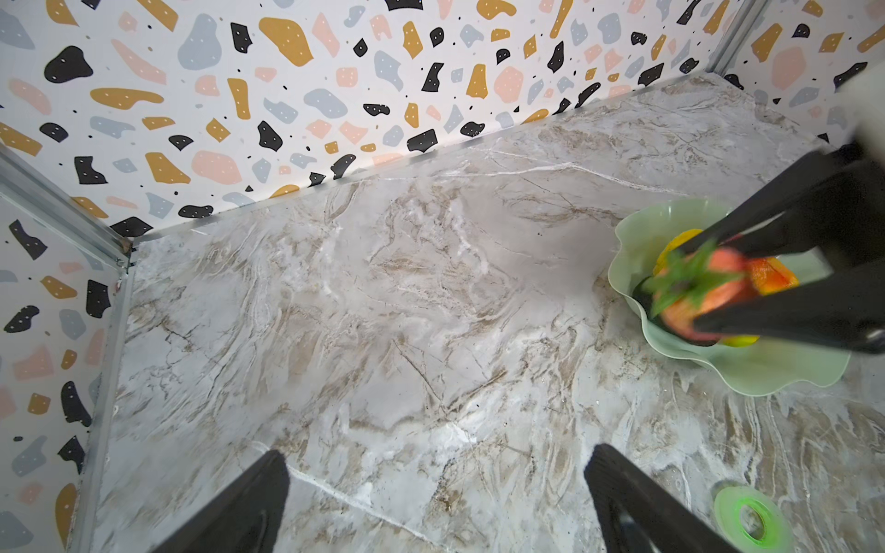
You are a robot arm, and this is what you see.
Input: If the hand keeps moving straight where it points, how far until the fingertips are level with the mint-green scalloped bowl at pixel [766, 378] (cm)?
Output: about 16 cm
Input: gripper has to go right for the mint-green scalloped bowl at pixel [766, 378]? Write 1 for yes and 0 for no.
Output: 1
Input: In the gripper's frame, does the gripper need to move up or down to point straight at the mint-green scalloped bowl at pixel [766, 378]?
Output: down
